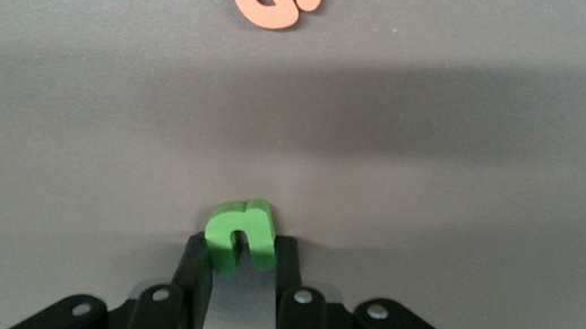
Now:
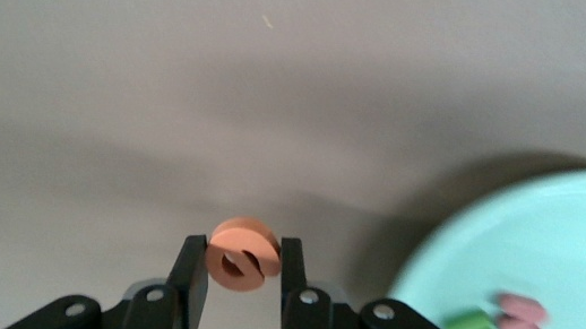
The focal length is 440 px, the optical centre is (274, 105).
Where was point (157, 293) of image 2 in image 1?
on the gripper
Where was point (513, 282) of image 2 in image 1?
out of view
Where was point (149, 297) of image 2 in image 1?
on the gripper
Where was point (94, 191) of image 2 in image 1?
[452, 136]
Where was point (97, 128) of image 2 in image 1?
[455, 30]
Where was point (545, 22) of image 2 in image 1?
out of view
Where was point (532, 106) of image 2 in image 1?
out of view
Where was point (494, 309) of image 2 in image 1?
out of view
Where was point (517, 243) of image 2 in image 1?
out of view
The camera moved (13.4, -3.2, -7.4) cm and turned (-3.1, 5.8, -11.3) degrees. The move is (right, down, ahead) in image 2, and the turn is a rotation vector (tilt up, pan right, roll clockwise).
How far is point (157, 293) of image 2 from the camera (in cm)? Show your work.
In image 1: it moves with the camera, so can't triangulate
Depth ≈ 11.8 cm
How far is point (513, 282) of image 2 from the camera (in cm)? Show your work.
In image 1: out of view, so can't triangulate
Depth ≈ 22.6 cm
